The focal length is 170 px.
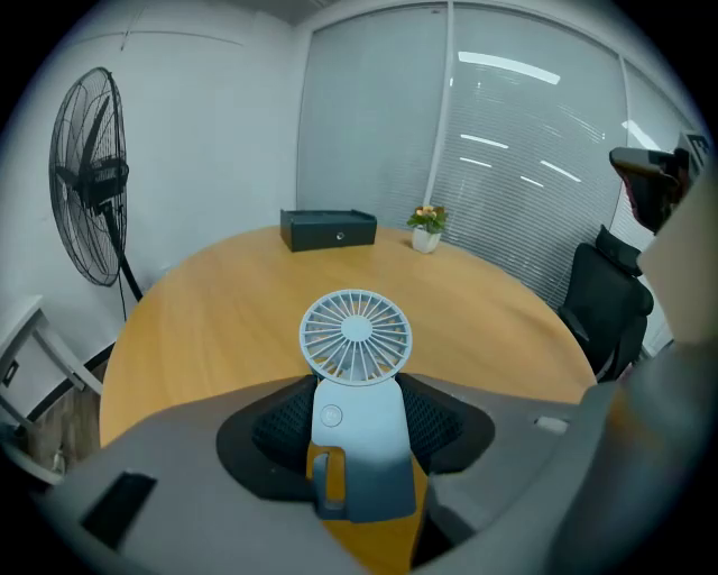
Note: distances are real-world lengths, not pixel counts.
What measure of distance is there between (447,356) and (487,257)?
0.964 meters

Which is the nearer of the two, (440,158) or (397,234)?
(397,234)

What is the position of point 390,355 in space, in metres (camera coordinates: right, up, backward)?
(0.020, -0.041, -0.099)

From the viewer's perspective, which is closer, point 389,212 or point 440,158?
point 440,158

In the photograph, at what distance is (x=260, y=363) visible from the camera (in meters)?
0.151

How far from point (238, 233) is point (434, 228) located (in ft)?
4.736

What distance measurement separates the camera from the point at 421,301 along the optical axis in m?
0.285

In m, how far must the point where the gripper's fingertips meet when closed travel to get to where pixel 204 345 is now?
0.189

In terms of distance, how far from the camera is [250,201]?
3.790 feet

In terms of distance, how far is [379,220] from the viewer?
1.106m

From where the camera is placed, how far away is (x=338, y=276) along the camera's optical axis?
318mm

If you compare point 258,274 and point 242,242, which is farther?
point 242,242

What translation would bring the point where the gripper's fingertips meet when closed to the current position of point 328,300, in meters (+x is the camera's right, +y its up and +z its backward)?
(-0.028, 0.045, 0.000)

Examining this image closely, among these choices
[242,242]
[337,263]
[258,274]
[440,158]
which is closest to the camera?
[258,274]

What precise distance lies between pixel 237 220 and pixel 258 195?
0.876 ft

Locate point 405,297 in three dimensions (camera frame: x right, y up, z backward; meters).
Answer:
(0.083, -0.016, -0.290)

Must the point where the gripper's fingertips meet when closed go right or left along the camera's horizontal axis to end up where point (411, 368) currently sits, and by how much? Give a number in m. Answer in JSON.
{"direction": "right", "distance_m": 0.050}

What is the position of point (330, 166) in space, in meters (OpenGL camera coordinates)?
(-0.207, 0.909, -1.103)

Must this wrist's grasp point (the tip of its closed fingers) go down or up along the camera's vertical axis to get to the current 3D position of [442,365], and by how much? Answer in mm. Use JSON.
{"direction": "down", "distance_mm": 38}

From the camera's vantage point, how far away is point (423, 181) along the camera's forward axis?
857mm

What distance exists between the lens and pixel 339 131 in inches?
37.14

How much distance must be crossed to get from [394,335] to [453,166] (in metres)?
1.076

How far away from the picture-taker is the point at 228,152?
0.850 m

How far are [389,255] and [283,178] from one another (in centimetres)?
137.5

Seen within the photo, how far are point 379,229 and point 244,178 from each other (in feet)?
3.921

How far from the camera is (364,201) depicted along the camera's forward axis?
1103mm

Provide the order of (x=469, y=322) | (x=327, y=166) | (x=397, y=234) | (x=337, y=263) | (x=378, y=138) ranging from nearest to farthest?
(x=469, y=322) < (x=337, y=263) < (x=397, y=234) < (x=378, y=138) < (x=327, y=166)
